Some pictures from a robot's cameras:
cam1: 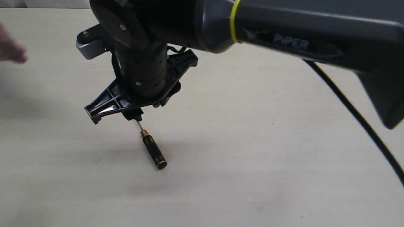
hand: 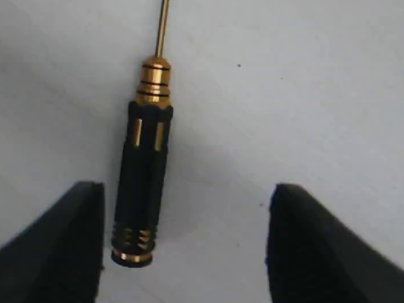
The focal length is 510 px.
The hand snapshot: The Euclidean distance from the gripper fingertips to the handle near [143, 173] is 0.089 m.
